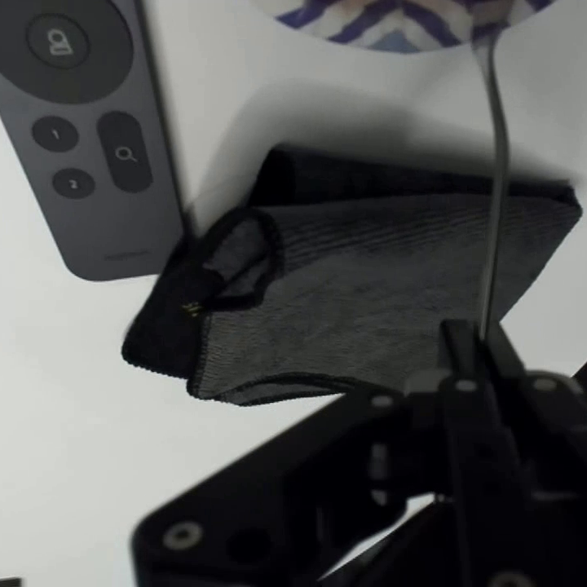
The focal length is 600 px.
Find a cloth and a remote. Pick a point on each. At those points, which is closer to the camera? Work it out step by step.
Cloth: at (355, 285), depth ≈ 26.9 cm
Remote: at (103, 187), depth ≈ 20.7 cm
Compare the depths: 20.7 < 26.9
Closer to the camera: remote
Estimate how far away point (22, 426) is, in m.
0.310
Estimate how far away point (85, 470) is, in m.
0.357
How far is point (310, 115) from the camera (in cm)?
21.2
